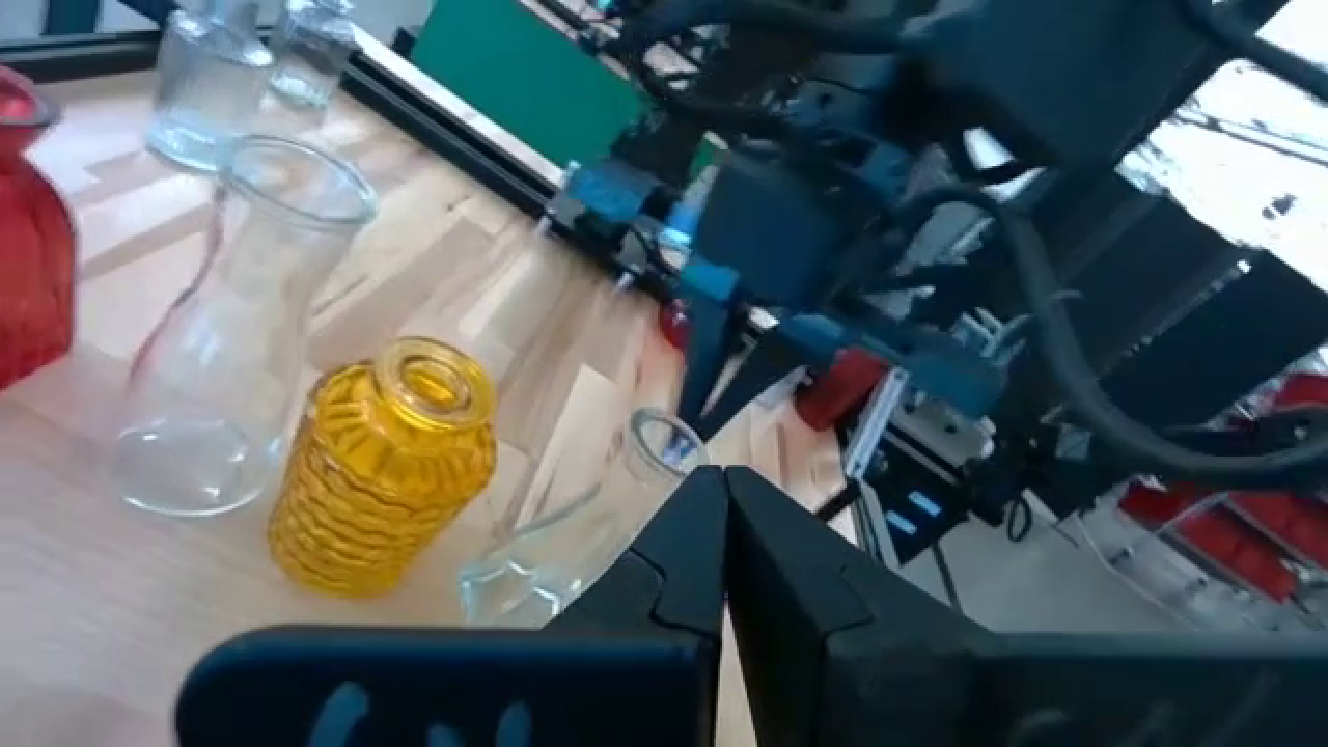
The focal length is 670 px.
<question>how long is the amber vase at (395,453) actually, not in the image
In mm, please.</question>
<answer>About 109 mm, I think.</answer>
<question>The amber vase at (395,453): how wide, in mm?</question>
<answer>That'd be about 67 mm.</answer>
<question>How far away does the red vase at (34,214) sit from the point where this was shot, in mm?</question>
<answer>Roughly 227 mm from the viewpoint.</answer>
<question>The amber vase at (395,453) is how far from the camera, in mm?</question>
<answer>Roughly 232 mm from the viewpoint.</answer>
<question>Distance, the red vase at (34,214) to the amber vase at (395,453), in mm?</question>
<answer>I get 147 mm.</answer>
